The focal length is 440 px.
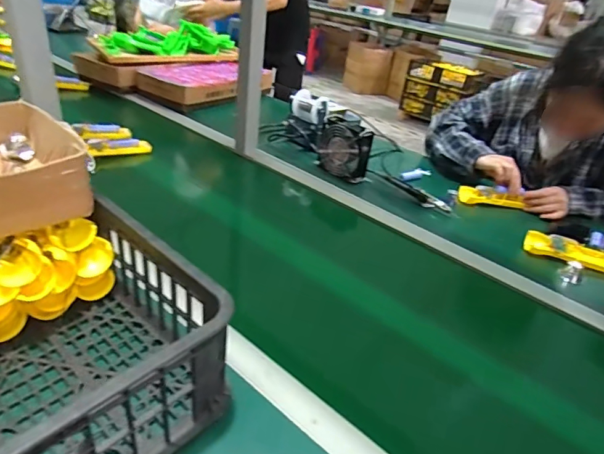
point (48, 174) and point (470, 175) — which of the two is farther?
point (470, 175)

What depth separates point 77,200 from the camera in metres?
0.519

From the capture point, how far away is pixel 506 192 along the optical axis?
0.962 metres

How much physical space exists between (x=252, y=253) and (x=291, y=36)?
1.201 metres

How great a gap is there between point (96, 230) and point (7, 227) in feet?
0.332

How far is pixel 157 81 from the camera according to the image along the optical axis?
1276 millimetres

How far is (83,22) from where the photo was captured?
2116 millimetres

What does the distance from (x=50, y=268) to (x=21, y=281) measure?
3.2 cm

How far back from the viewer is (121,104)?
140.9cm

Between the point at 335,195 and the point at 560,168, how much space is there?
538 mm

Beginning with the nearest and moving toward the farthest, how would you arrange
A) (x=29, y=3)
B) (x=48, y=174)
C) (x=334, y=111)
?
(x=48, y=174)
(x=29, y=3)
(x=334, y=111)

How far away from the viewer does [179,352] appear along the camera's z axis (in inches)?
14.57

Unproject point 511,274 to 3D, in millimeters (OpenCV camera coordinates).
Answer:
(365, 83, 766)

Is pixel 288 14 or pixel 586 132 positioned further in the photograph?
pixel 288 14

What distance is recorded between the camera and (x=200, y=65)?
4.815ft

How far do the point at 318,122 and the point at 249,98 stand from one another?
0.175 metres

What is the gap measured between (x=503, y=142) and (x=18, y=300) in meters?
1.066

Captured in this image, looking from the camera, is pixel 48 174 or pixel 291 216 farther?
pixel 291 216

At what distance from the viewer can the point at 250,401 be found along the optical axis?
484 millimetres

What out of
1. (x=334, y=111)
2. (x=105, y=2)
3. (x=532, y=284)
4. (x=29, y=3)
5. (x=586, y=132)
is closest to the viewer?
(x=29, y=3)

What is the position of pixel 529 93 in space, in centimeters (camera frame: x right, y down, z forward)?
(54.0, -31.6, 104.2)

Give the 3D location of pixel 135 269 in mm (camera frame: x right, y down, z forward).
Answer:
(-204, 52, 538)

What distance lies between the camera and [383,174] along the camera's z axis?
39.54 inches
